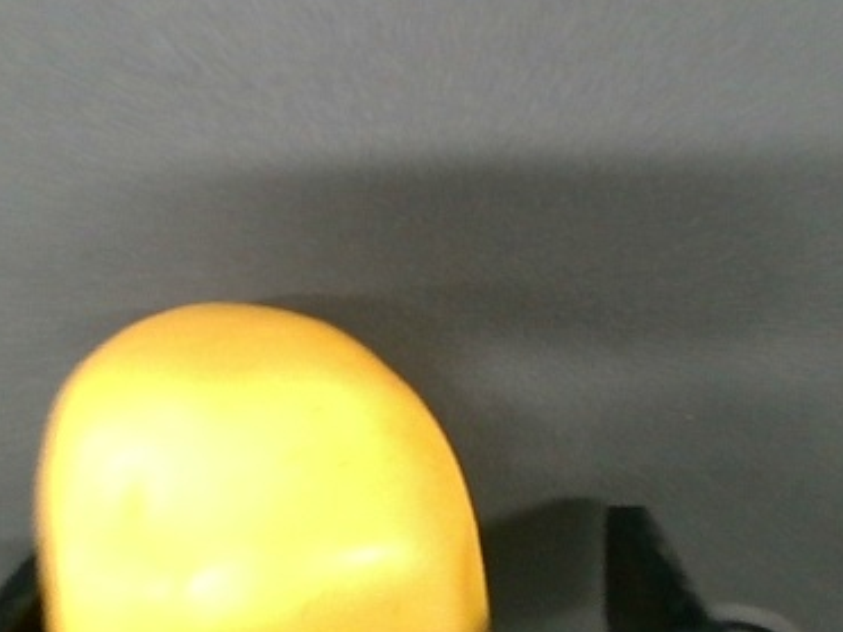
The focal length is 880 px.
For the TCP to aim directly at the potato near (264, 535), the required in-plane correction is 0.008 metres to the left and 0.031 metres up.
